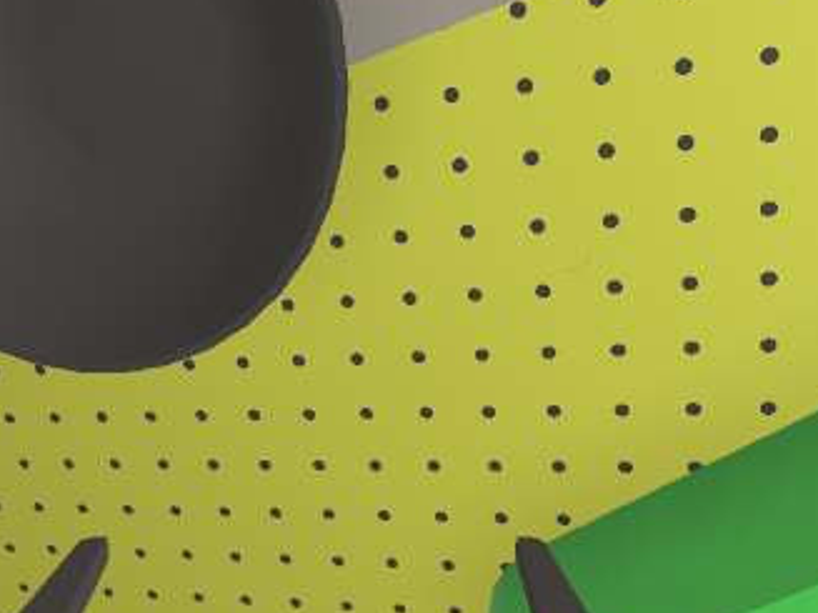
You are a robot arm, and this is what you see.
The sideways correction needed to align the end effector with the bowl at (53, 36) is 3.6 in to the left.
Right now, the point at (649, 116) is 6.1 in from the gripper tips.
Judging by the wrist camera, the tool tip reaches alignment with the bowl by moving up.
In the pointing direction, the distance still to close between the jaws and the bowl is 5.6 in.
